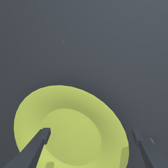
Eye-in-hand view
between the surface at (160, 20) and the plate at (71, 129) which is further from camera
plate at (71, 129)

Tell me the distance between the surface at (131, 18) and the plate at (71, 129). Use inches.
6.0

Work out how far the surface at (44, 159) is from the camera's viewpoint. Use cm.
22.2

